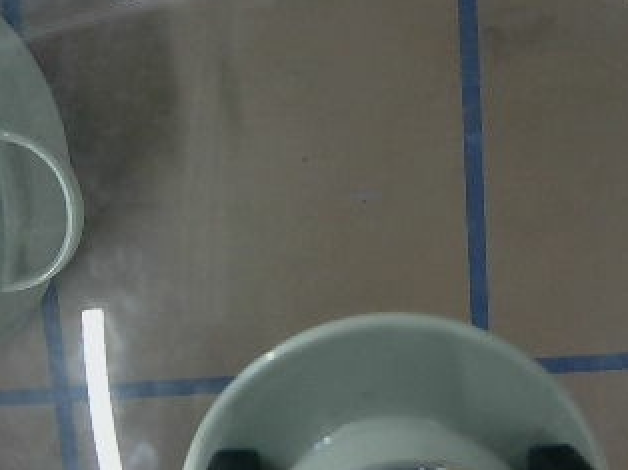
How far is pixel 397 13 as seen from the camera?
436mm

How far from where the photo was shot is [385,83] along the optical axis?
44.1 centimetres

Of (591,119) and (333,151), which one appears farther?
(333,151)

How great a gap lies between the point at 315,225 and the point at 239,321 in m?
0.088

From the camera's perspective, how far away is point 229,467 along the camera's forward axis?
0.149m

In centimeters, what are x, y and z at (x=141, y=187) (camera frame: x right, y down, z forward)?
(-8.8, -2.5, 47.0)

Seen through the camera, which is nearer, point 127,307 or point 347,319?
point 347,319

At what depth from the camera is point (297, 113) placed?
1.691 ft

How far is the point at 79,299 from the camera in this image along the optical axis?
47.0 cm

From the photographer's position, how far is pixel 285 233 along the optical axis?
1.642ft

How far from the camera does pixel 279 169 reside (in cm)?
50.5

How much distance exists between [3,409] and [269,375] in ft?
1.213

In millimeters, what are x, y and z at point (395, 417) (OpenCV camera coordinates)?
(13, 28, 148)

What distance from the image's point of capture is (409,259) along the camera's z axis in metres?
0.509

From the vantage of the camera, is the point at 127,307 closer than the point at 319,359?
No

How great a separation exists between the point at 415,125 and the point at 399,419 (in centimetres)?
34.5

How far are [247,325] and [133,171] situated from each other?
3.79 inches

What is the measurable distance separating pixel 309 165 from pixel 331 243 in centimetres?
4.7

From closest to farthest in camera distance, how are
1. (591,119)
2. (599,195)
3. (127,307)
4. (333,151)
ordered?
(591,119)
(127,307)
(599,195)
(333,151)

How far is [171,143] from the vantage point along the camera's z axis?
0.468 meters

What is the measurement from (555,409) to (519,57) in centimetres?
31.8

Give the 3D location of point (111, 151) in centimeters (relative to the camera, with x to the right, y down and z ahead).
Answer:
(-10.1, -4.2, 45.8)

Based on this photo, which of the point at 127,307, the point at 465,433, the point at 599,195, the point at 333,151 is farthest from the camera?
the point at 333,151
